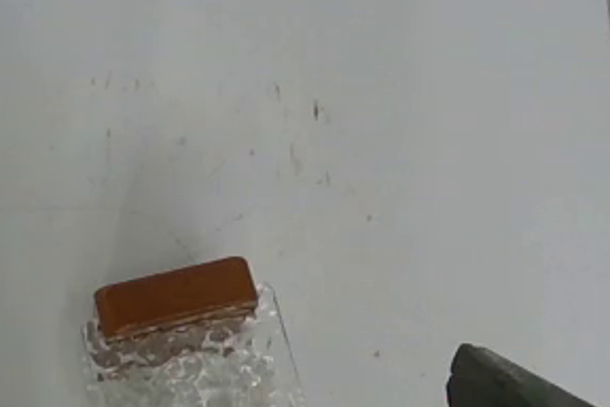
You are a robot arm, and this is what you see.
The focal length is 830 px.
The brown block located at [212, 291] — how long is it? Report lengths in metres. Answer in JSON.
Answer: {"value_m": 0.061}
What's the grasp width for the brown block located at [212, 291]? Report lengths in metres. Answer in JSON.
Answer: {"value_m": 0.021}
